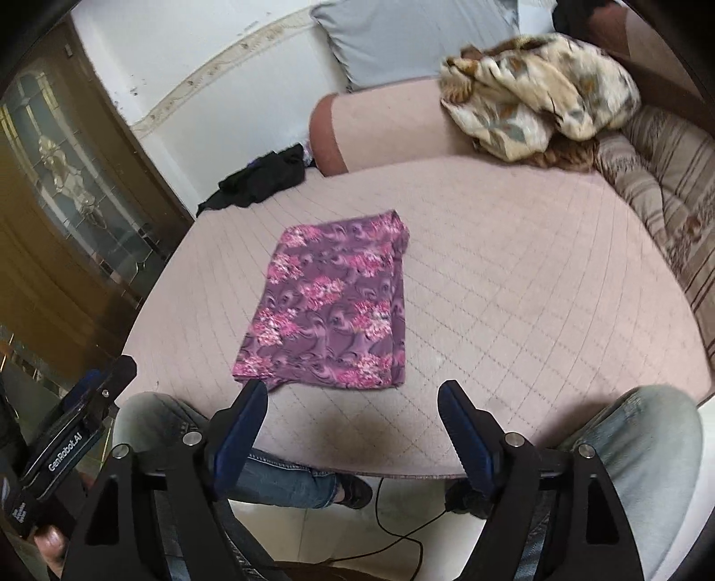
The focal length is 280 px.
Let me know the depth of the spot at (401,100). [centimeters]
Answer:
That's 55.7 cm.
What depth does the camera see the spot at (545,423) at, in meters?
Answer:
I'd say 0.205 m.
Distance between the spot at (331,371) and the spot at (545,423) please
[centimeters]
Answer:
25.2 cm
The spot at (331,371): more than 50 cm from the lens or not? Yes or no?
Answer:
no
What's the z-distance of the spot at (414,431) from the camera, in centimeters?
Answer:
Its depth is about 25.5 cm.
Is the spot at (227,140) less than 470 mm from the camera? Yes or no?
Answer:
no
